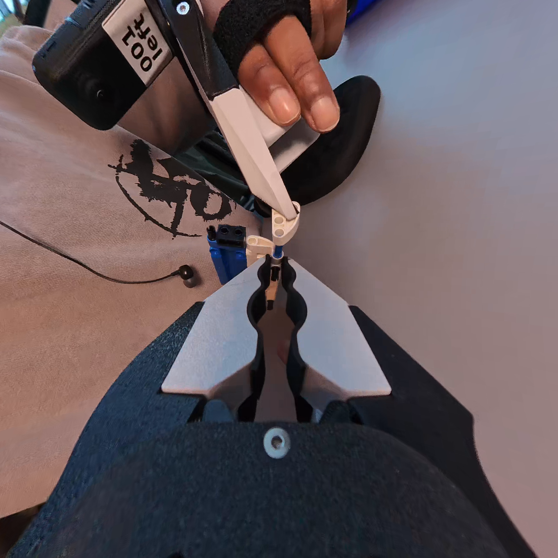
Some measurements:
distance from camera to point (x=526, y=229) = 9.9 centimetres
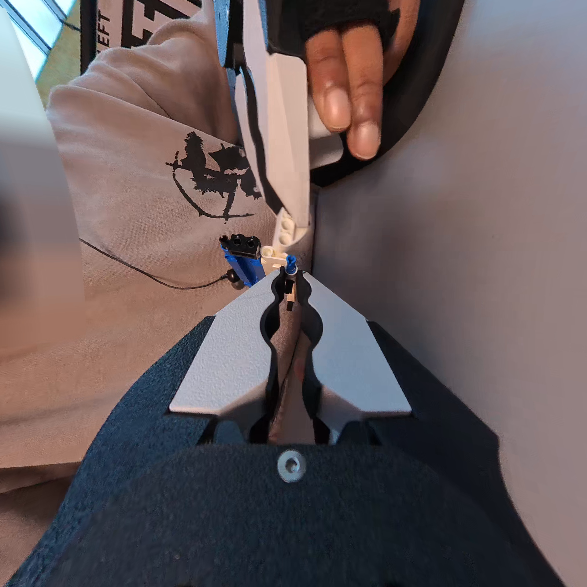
distance from camera to point (x=579, y=555) = 6.4 centimetres
